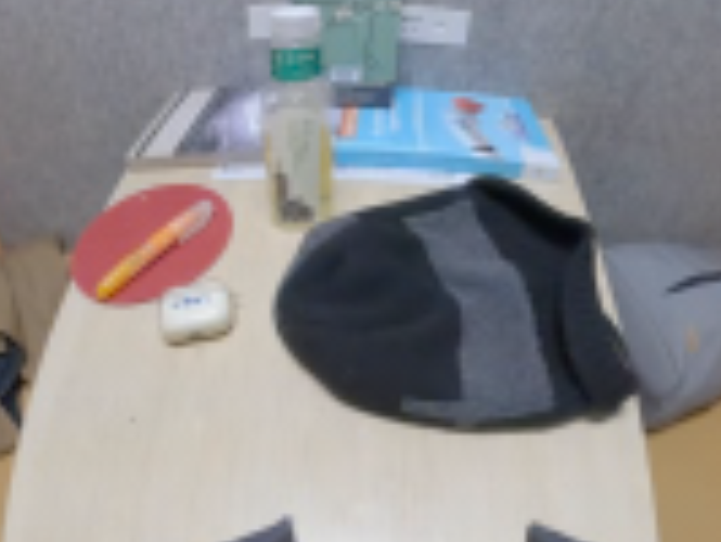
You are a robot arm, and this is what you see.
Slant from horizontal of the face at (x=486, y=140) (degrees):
2
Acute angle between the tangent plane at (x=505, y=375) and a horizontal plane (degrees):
8
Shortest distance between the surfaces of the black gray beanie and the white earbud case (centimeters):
4
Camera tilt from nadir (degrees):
46
